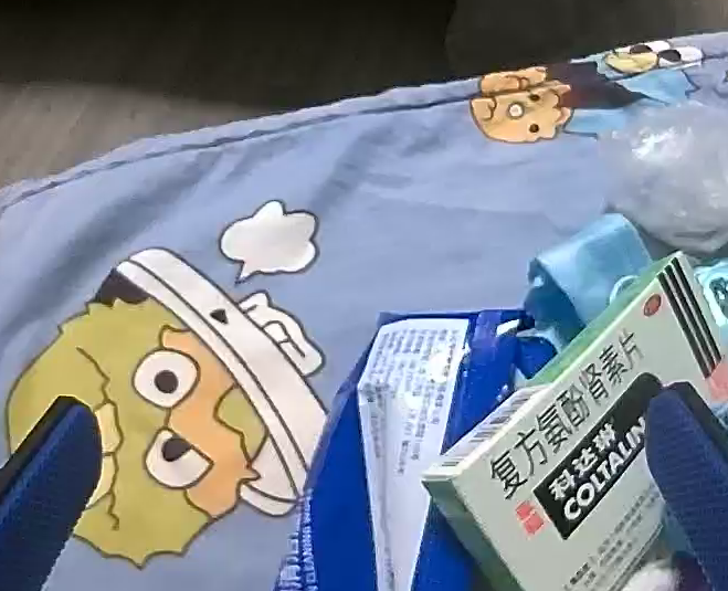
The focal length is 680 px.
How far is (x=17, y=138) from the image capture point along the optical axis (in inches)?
27.42

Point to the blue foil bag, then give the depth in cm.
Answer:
(409, 530), 19.8 cm

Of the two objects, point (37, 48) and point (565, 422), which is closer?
point (565, 422)

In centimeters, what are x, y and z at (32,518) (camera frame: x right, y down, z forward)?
(-4.7, 3.3, 8.6)

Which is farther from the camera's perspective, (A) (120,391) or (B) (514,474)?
(A) (120,391)

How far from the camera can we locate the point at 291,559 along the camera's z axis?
0.22 m

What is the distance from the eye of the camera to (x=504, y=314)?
226 mm

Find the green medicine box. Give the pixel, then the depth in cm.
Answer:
(580, 442), 19.1 cm

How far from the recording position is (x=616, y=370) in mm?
201

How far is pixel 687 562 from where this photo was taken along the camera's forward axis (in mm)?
197

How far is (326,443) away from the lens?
23.2 centimetres

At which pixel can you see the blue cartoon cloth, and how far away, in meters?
(111, 298), 0.298 meters

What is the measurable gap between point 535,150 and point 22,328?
26.2 cm

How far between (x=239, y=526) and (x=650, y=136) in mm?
233

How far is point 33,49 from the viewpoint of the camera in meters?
0.78

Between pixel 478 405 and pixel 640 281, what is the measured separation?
7.4cm

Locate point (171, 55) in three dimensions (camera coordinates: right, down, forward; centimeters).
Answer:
(-22.8, -27.6, 74.0)

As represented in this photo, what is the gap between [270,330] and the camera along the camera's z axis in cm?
28.7

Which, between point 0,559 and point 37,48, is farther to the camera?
point 37,48

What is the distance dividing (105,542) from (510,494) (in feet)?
0.52
